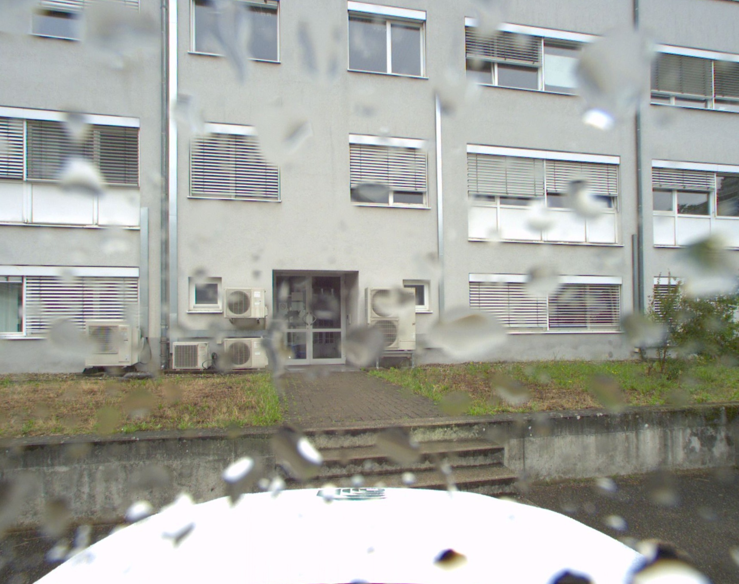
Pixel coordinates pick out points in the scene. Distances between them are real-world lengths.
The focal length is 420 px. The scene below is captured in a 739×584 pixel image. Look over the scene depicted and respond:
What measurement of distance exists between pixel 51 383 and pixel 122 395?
2377mm

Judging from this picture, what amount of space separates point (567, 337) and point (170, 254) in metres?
9.44

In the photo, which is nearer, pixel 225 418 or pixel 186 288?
pixel 225 418

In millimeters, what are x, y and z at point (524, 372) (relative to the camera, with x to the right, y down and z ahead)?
(2747, 1432, 7559)

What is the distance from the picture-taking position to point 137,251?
8372 mm

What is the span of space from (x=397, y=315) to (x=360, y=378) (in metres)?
2.14

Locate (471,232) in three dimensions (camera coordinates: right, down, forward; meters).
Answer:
(2.42, -1.39, 10.45)

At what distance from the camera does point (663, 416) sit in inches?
177

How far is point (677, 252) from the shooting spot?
38.2ft

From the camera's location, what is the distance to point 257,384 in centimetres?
610

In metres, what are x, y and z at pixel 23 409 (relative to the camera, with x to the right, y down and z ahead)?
(-3.71, 1.24, 4.16)

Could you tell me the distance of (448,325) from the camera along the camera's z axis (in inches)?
388

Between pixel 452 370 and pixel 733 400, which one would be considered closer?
pixel 733 400

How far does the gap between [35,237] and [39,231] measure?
138mm

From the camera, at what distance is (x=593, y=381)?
20.8ft

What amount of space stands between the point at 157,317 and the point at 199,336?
3.01ft

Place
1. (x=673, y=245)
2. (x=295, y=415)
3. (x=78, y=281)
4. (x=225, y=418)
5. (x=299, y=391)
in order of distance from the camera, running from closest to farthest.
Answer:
1. (x=225, y=418)
2. (x=295, y=415)
3. (x=299, y=391)
4. (x=78, y=281)
5. (x=673, y=245)

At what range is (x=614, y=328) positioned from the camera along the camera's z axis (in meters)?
11.2

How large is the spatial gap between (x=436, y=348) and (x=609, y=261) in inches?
203

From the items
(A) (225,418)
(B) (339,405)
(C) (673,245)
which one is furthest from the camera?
(C) (673,245)

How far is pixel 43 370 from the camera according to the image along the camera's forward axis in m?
7.70

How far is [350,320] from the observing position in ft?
33.9
